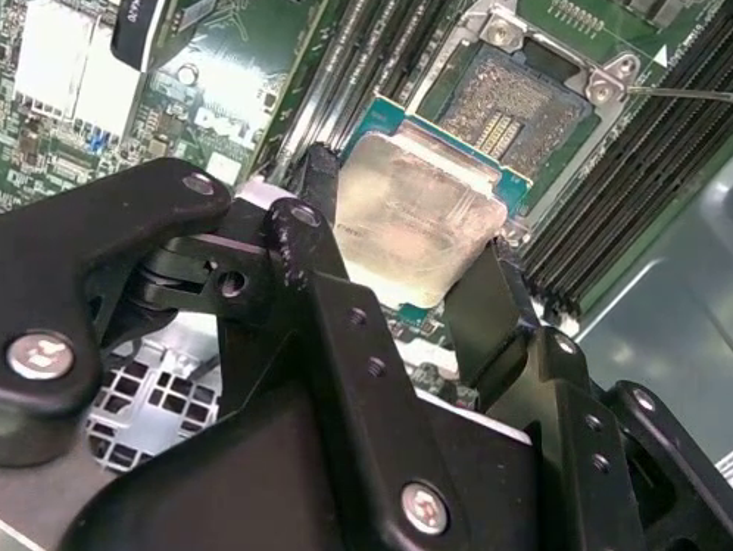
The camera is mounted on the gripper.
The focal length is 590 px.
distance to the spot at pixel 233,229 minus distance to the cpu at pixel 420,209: -3.6 cm
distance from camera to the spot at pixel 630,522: 7.8 cm
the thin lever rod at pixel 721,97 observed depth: 22.2 cm
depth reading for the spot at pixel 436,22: 21.0 cm
